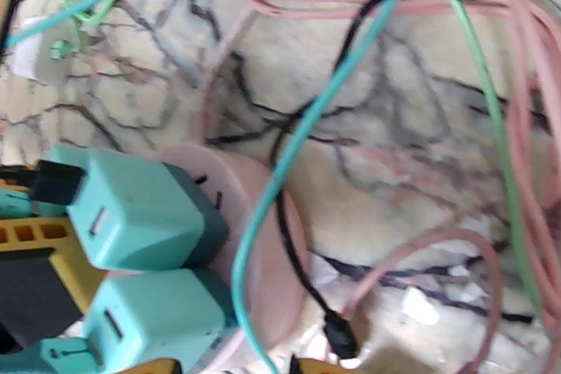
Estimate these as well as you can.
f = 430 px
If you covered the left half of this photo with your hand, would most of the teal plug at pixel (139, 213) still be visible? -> No
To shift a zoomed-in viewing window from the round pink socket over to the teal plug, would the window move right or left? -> Left
